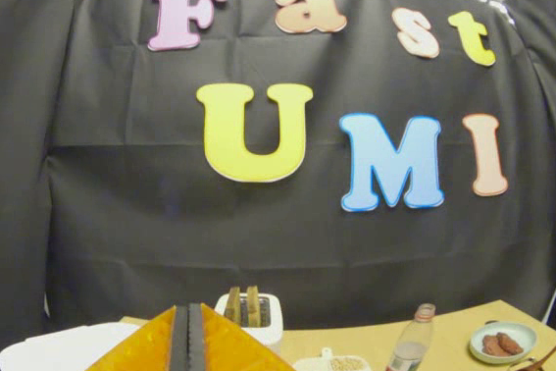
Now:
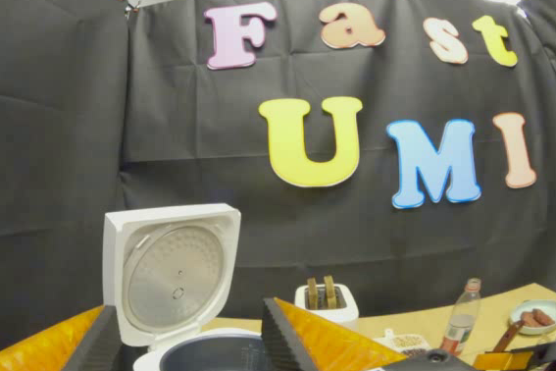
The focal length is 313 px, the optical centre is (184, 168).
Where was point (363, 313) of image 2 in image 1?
[294, 327]
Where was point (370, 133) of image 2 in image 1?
[320, 126]
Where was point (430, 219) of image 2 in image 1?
[384, 225]
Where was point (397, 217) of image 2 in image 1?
[346, 220]
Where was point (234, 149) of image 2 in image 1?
[167, 136]
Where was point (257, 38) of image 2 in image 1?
[204, 19]
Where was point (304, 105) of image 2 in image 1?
[247, 91]
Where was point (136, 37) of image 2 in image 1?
[80, 17]
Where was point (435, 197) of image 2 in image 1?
[391, 201]
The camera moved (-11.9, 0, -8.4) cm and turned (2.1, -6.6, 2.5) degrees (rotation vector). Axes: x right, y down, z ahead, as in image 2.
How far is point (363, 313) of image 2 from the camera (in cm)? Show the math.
Same point in image 1: (294, 327)
Lens distortion: too large to triangulate
Depth by eye ≈ 78.6 cm
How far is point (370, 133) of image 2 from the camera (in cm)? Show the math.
Same point in image 1: (320, 126)
Lens distortion: too large to triangulate
Depth by eye ≈ 88.1 cm
